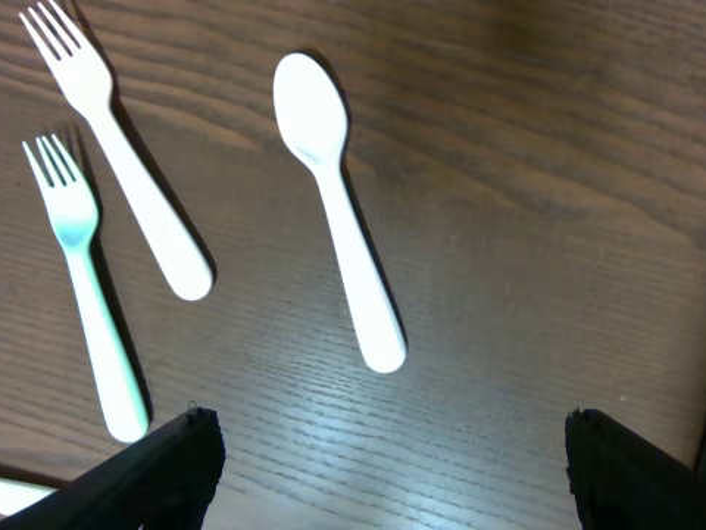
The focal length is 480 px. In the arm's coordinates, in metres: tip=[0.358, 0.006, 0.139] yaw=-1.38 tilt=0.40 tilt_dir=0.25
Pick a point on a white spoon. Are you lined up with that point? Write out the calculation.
White spoon: pixel (308, 103)
Where the gripper would land: (394, 318)
Offset right in the image ~ -0.043 m
Offset up in the image ~ 0.104 m
Image right, in the arm's axes = (cos(yaw), sin(yaw)) = (cos(-1.38), sin(-1.38)) = (0.190, -0.982)
Image up, in the arm's axes = (-sin(yaw), cos(yaw)) = (0.982, 0.190)
Move = offset right * image right + offset up * image up = -0.043 * (0.190, -0.982) + 0.104 * (0.982, 0.190) = (0.094, 0.062) m
Target = tip + move = (0.358, 0.006) + (0.094, 0.062) = (0.452, 0.068) m
Length of the move = sqrt(0.094**2 + 0.062**2) = 0.113 m
Lined up (within 0.02 m)? 0.113 >= 0.02, so no
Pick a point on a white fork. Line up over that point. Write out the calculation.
White fork: pixel (72, 59)
Where the gripper would land: (394, 318)
Offset right in the image ~ -0.163 m
Offset up in the image ~ 0.128 m
Image right, in the arm's axes = (cos(yaw), sin(yaw)) = (cos(-1.38), sin(-1.38)) = (0.190, -0.982)
Image up, in the arm's axes = (-sin(yaw), cos(yaw)) = (0.982, 0.190)
Move = offset right * image right + offset up * image up = -0.163 * (0.190, -0.982) + 0.128 * (0.982, 0.190) = (0.095, 0.184) m
Target = tip + move = (0.358, 0.006) + (0.095, 0.184) = (0.453, 0.190) m
Length of the move = sqrt(0.095**2 + 0.184**2) = 0.207 m
Lined up to begin with (within 0.02 m)? 0.207 >= 0.02, so no
